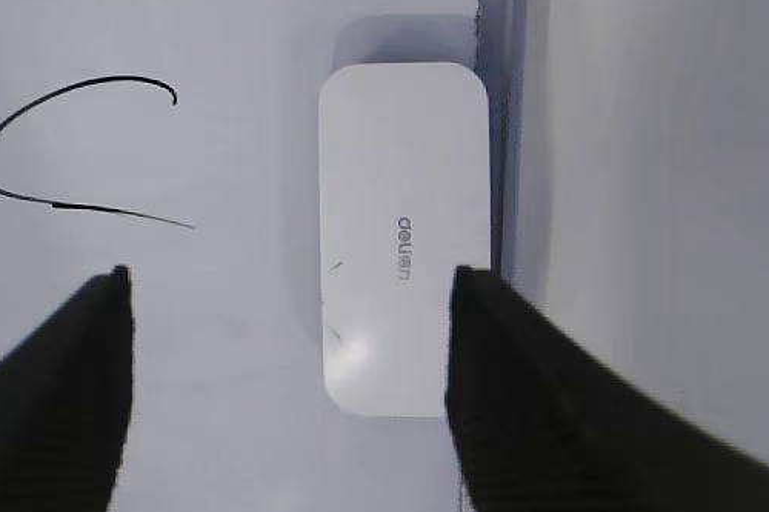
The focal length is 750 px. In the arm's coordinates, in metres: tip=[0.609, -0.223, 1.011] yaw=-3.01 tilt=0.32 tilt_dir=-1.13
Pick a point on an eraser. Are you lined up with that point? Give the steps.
Eraser: pixel (403, 229)
Going straight down, the gripper lands at: (321, 178)
Offset right in the image ~ 0.030 m
Offset up in the image ~ -0.018 m
Image right, in the arm's axes = (cos(yaw), sin(yaw)) = (cos(-3.01), sin(-3.01)) = (-0.991, -0.131)
Image up, in the arm's axes = (-sin(yaw), cos(yaw)) = (0.131, -0.991)
Move = offset right * image right + offset up * image up = 0.030 * (-0.991, -0.131) + (-0.018) * (0.131, -0.991) = (-0.032, 0.014) m
Target = tip + move = (0.609, -0.223) + (-0.032, 0.014) = (0.577, -0.209) m
Length of the move = sqrt((-0.032)**2 + 0.014**2) = 0.035 m
Lined up (within 0.02 m)? 0.035 >= 0.02, so no
